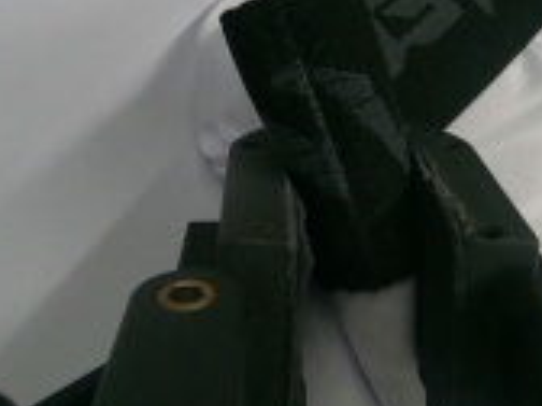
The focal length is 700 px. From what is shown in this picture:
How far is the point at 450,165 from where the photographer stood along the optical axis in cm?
8.4

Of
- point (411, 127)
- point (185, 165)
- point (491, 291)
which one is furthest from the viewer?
point (185, 165)

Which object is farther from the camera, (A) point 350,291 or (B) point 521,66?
(B) point 521,66

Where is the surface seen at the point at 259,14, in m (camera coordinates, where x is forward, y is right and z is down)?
(0.082, -0.001, -0.023)

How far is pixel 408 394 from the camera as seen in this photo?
8.6 cm

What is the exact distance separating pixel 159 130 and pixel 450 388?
0.065 meters

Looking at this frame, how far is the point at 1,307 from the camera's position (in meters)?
0.104

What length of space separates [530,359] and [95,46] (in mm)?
91

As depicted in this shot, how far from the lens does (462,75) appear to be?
10.1 centimetres

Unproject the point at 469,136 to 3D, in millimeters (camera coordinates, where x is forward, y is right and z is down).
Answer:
(100, 29, -10)

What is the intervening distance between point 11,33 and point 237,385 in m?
0.089

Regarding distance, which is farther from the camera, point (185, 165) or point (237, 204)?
point (185, 165)

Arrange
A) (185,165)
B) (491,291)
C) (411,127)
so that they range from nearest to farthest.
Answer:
(491,291) → (411,127) → (185,165)

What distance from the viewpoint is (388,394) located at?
8.7 cm

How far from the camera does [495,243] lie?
0.235 feet

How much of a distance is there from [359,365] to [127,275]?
1.56 inches

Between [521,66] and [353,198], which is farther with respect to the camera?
[521,66]

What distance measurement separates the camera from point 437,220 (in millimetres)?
79

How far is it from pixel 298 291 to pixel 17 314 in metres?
0.047

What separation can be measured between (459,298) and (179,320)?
0.029m

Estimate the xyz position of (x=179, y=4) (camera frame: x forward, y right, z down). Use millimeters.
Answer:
(130, -17, -38)

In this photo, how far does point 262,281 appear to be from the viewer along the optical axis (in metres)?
0.075

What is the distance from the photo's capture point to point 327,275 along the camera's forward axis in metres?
0.089
